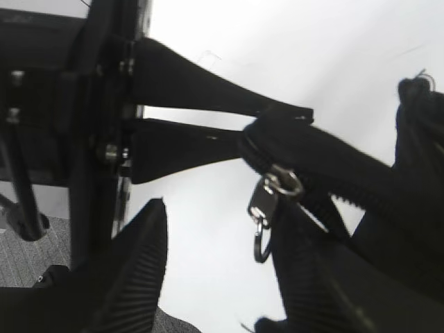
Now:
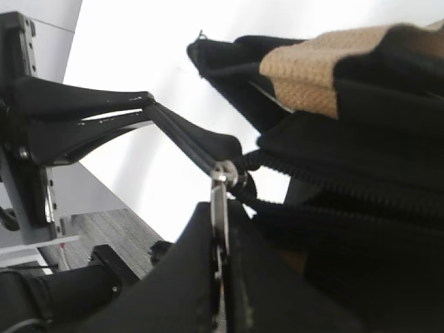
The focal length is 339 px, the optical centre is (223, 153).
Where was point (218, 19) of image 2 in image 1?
[305, 57]
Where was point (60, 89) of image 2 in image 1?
[194, 71]
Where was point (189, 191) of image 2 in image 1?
[207, 234]
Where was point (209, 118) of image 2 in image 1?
hidden
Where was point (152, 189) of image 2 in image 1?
hidden
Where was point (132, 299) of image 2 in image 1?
on the gripper
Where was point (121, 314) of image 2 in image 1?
on the gripper
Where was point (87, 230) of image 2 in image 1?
hidden
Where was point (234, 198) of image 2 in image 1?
moved
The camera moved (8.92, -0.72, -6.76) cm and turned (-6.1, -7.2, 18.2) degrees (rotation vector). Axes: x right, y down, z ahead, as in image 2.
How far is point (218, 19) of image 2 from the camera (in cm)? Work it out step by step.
Same point in image 1: (305, 57)
Lens distortion: small
With the camera's turn undone = (305, 57) rotated by (6.1, 7.2, -18.2) degrees = (312, -17)
Disparity in x = 312 − 218 = 94 px
Pixels from centre = 312 − 223 = 89 px
Depth = (focal length × move right − pixels from centre × move ahead) ÷ disparity = (339 × 8.92 − 89 × (-6.76)) ÷ 94 = (3023.88 − (-601.64)) ÷ 94 = 3625.52 ÷ 94 = 38.6 cm
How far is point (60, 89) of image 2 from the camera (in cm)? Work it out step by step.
Same point in image 1: (194, 71)
Lens distortion: small
With the camera's turn undone = (194, 71) rotated by (6.1, 7.2, -18.2) degrees = (205, 40)
Disparity in x = 205 − 60 = 145 px
Pixels from centre = 205 − 223 = -18 px
Depth = (focal length × move right − pixels from centre × move ahead) ÷ disparity = (339 × 8.92 − (-18) × (-6.76)) ÷ 145 = (3023.88 − 121.68) ÷ 145 = 2902.2 ÷ 145 = 20.0 cm
